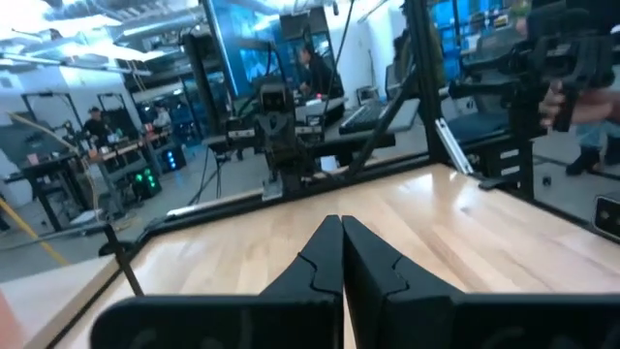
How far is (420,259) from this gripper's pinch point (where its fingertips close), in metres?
0.35

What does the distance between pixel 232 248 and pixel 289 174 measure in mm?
243

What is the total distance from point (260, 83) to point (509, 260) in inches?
20.06

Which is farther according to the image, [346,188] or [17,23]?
[17,23]

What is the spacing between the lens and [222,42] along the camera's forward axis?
109.1 cm

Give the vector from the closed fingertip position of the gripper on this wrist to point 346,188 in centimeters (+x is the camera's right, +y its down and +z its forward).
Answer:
(7.2, 0.9, 64.6)

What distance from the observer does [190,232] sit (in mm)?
725

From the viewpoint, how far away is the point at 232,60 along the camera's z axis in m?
1.12

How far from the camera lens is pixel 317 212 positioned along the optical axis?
66.0 centimetres

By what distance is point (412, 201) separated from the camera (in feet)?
1.97

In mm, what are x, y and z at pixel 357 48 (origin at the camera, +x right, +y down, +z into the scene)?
(667, -1870, 4567)

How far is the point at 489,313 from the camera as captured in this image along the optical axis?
0.04m

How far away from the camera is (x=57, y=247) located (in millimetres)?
3651

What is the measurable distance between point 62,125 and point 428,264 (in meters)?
5.26

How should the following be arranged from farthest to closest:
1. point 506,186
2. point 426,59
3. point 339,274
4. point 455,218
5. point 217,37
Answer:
point 217,37
point 426,59
point 506,186
point 455,218
point 339,274

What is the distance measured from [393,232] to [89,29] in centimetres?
573.5

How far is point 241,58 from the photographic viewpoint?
1.18 m

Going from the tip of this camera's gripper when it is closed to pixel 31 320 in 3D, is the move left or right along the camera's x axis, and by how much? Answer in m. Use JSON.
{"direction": "left", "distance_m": 0.204}

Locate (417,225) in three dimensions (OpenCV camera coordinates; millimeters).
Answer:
(171, 79, 511)

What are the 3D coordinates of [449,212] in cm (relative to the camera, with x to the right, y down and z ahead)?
(23.0, 6.0, 52.5)

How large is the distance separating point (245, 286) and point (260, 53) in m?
1.07

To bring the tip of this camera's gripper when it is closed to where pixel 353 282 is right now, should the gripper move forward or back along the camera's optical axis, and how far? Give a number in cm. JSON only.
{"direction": "back", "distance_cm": 2.6}

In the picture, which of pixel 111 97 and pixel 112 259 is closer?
pixel 112 259

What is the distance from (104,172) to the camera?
4505mm

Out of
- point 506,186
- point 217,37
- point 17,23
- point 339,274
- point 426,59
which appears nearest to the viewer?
point 339,274

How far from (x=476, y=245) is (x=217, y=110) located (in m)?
1.11

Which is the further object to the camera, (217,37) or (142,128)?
(142,128)
